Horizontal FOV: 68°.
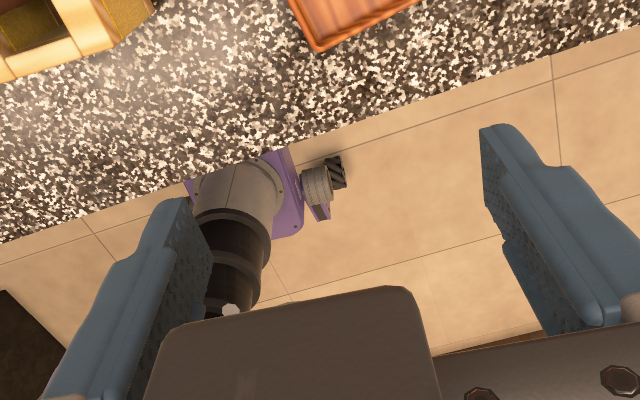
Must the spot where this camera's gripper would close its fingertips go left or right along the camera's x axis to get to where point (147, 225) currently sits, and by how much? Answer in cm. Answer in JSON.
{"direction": "left", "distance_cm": 5.8}

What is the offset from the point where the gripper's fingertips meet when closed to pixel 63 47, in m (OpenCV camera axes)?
(-0.177, -0.102, 0.161)

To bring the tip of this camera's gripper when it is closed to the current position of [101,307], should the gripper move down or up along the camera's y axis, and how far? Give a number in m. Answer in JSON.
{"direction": "down", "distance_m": 0.027}

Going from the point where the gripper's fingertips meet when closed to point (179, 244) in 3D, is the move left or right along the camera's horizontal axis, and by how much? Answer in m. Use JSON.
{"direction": "left", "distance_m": 0.048}

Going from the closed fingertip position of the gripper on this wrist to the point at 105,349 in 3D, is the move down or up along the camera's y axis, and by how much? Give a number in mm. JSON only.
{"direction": "down", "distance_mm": 33}

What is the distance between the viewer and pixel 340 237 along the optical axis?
1.631 metres

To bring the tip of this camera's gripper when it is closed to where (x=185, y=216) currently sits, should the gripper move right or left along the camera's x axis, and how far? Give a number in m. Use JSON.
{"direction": "left", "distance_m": 0.048}

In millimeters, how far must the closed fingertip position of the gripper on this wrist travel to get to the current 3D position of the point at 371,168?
1336

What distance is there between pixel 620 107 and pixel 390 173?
2.248 feet

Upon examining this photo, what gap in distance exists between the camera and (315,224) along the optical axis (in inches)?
62.91

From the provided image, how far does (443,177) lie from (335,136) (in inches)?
14.69

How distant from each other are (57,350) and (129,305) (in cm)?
209.7

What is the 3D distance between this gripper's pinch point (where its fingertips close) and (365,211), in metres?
1.422

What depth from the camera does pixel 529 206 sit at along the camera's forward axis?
11.0 cm

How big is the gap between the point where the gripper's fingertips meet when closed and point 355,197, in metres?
1.387

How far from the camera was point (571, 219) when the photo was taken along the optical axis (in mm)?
101

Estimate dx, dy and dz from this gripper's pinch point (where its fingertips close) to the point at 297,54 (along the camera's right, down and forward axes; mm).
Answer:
(-25, -131, 273)

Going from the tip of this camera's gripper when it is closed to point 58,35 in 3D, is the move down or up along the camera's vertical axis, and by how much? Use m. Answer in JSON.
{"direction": "up", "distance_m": 0.117}

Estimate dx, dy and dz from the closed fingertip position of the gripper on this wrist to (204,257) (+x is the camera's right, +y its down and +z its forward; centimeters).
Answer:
(-4.4, 2.0, 0.3)

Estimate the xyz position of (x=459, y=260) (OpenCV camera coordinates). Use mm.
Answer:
(497, 215, 1699)
